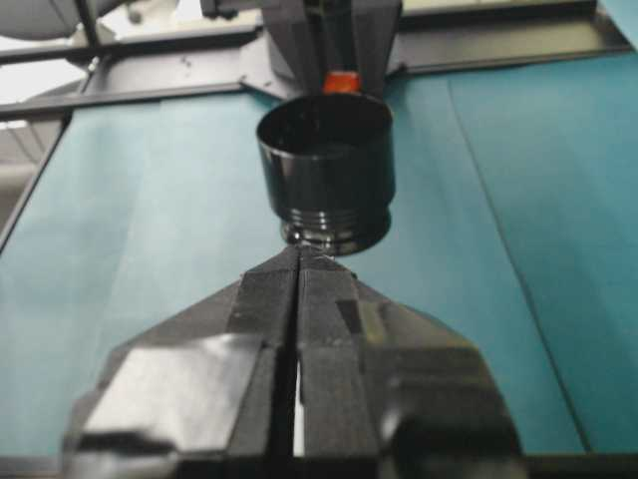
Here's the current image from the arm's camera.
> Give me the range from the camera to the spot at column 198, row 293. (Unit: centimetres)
Roughly 52.4 cm.
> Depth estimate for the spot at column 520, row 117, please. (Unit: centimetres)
I'd estimate 71.0 cm.
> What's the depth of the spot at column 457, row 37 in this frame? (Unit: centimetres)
The spot at column 457, row 37 sits about 89.3 cm away.
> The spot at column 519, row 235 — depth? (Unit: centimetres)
It's roughly 55.1 cm from the lens.
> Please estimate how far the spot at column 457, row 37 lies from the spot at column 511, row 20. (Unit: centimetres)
About 10.3 cm, straight-line.
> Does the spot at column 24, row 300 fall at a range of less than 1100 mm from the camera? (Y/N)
Y
